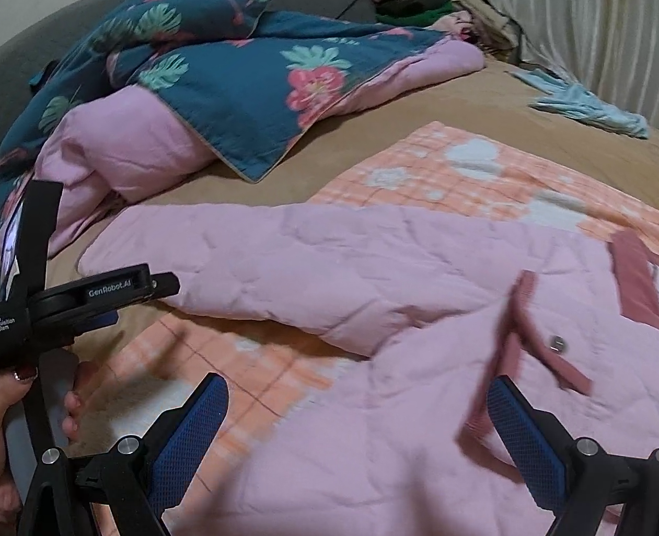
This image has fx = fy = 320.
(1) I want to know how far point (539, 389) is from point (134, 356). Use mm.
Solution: 342 millimetres
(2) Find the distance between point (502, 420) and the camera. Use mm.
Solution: 88 millimetres
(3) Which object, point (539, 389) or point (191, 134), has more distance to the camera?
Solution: point (191, 134)
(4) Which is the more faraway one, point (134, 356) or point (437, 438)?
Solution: point (134, 356)
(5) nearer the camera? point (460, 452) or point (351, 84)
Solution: point (460, 452)
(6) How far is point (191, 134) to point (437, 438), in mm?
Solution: 525 millimetres
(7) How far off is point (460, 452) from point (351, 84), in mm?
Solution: 607 millimetres
